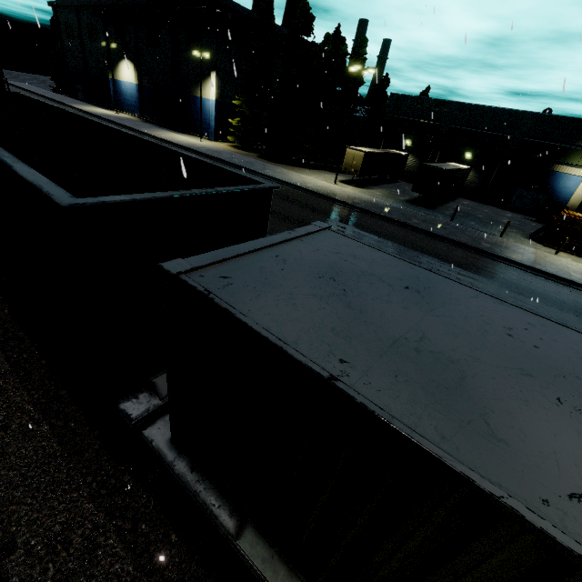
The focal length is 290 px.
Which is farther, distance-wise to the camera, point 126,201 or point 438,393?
point 126,201

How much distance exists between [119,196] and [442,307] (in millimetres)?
3458

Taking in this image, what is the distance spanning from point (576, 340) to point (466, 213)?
106ft

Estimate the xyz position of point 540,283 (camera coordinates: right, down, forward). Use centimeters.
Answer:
(1398, -43, 1630)

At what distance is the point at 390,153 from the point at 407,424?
1515 inches

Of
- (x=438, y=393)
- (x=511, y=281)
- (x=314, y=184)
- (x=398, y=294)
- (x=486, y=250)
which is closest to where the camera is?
(x=438, y=393)

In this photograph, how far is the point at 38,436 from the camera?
505 centimetres

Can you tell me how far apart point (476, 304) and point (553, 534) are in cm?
208

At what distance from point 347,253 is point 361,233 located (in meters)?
15.7

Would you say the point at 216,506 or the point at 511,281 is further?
the point at 511,281

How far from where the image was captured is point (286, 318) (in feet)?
7.18

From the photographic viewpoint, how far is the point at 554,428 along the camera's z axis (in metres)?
1.73

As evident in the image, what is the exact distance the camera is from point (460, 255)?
58.9 feet

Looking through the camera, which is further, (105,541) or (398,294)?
(105,541)

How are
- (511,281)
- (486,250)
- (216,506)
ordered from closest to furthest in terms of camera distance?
(216,506) < (511,281) < (486,250)

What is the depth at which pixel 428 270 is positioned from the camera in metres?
3.48

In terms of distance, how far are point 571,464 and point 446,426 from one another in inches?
25.8

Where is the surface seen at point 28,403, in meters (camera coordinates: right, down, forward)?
(-4.98, 2.13, 5.52)

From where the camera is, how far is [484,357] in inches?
86.6

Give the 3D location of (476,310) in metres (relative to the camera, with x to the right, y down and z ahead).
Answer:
(1.81, 0.19, 2.83)

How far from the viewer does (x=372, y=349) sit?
2.05 m

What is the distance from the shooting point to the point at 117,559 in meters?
3.93

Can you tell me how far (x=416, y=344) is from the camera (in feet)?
7.22
